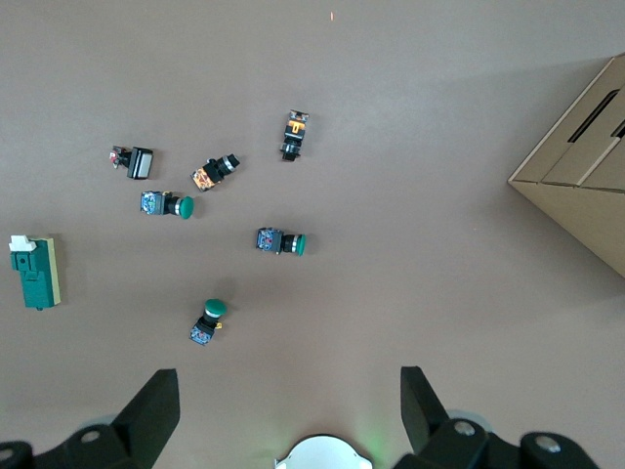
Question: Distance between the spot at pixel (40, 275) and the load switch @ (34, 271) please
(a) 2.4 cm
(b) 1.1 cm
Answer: b

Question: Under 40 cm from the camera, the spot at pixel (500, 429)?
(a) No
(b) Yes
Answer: a

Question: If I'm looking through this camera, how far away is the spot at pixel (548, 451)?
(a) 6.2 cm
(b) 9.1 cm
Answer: b

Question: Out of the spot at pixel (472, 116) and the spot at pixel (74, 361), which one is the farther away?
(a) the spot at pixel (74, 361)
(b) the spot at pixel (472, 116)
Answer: a

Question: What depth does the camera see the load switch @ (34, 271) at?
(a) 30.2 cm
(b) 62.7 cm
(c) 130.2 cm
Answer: b

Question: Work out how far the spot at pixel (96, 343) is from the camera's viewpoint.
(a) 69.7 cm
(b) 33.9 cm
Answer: a

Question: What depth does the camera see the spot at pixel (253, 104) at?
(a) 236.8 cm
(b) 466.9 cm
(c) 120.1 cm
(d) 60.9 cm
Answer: d

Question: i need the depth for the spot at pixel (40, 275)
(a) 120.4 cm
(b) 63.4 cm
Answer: b

